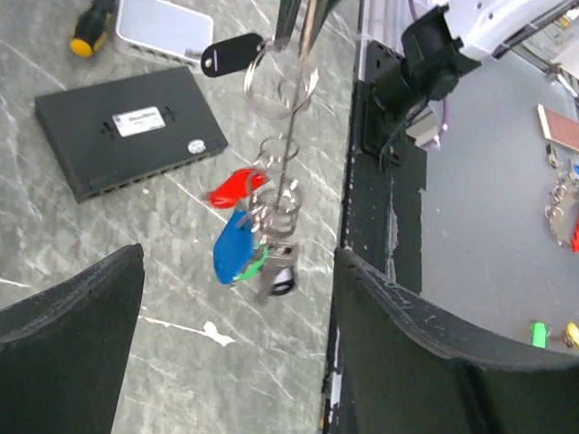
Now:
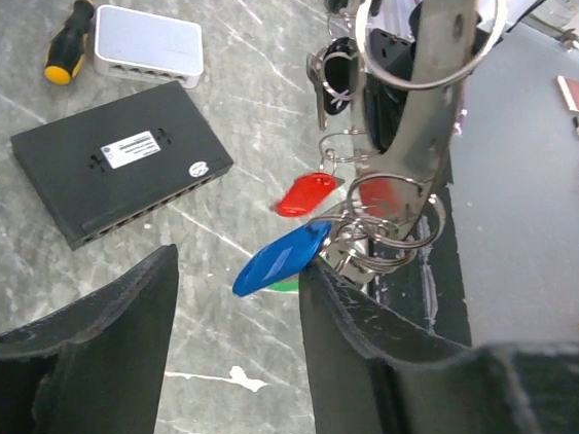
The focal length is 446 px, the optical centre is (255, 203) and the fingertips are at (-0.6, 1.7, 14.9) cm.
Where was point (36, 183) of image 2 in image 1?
[52, 141]
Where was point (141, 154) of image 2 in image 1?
[147, 127]
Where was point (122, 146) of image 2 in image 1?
[132, 118]
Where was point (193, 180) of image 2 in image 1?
[191, 156]
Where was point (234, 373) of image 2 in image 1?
[208, 328]
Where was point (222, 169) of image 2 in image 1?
[217, 149]
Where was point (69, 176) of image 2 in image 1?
[82, 138]
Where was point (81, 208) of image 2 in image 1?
[90, 167]
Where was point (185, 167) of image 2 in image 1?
[185, 143]
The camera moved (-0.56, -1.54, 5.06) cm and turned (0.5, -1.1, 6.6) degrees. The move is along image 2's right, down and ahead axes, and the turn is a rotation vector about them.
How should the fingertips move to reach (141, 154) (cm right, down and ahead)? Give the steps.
In image 1: (147, 127)
Lens distortion: small
Without the rotation = (147, 127) rotated by (-0.5, 1.1, -6.6) degrees = (148, 144)
Disparity in y = 144 - 154 = -10 px
Pixels from centre = 144 - 203 = -59 px
Depth = (focal length * move down - pixels from centre * move ahead) / disparity = (446 * (-1.54) - (-59) * 5.06) / (-10) = (-686.84 - (-298.54)) / (-10) = -388.3 / (-10) = 38.8 cm
Right of the camera = (x - centre x) * depth / focal length = (141 - 255) * 38.8 / 446 = -9.9 cm
Down from the camera = (y - centre y) * depth / focal length = (154 - 203) * 38.8 / 446 = -4.3 cm
Offset = (right, down, depth) - fingertips = (-9.9, -4.3, 38.8) - (-0.6, 1.7, 14.9) = (-9.3, -6.0, 23.9) cm
If I closed now, would that point be between the fingertips? no
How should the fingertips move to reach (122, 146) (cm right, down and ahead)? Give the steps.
In image 1: (132, 118)
Lens distortion: small, but there's too little parallax to triangulate reliably
Estimated depth ~ 37.8 cm
Right of the camera = (x - centre x) * depth / focal length = (122 - 255) * 37.8 / 446 = -11.3 cm
Down from the camera = (y - centre y) * depth / focal length = (146 - 203) * 37.8 / 446 = -4.8 cm
Offset = (right, down, depth) - fingertips = (-11.3, -4.8, 37.8) - (-0.6, 1.7, 14.9) = (-10.7, -6.5, 22.9) cm
If I closed now, would that point be between the fingertips? no
